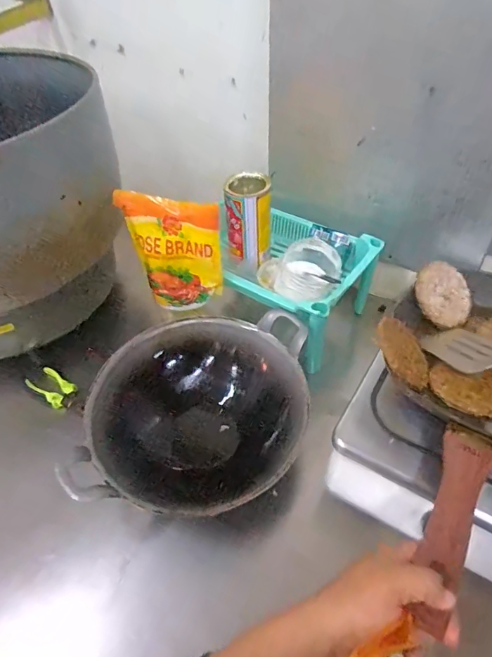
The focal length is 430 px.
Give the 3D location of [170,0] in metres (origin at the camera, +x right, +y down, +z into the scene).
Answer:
(-0.172, -0.747, 0.979)

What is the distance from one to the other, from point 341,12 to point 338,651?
679 millimetres

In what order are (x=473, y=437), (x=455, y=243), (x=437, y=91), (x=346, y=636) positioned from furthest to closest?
(x=455, y=243) > (x=437, y=91) > (x=473, y=437) > (x=346, y=636)

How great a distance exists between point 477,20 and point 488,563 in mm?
591

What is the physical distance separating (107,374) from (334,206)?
45.6cm

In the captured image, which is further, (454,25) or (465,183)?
(465,183)

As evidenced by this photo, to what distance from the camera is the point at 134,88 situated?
1.03 meters

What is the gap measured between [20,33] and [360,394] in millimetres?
1002

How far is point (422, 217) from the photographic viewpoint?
67.3cm

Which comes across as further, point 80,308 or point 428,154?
point 80,308

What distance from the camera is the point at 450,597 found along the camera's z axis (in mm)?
294

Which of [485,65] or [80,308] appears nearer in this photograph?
[485,65]

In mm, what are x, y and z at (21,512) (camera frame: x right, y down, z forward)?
(-424, 347, 811)

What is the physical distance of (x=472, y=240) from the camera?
65.1cm

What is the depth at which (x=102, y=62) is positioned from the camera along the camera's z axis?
96.4cm

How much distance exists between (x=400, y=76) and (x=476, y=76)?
0.09 m

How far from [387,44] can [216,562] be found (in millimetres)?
781

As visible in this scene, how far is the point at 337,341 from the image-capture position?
0.81 metres

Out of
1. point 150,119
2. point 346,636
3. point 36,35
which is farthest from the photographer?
point 150,119

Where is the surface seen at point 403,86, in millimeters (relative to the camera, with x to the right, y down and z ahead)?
(210, -323, 574)

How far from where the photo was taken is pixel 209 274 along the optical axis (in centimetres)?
63.3

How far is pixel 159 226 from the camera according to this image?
0.59 meters

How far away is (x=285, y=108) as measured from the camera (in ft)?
2.18
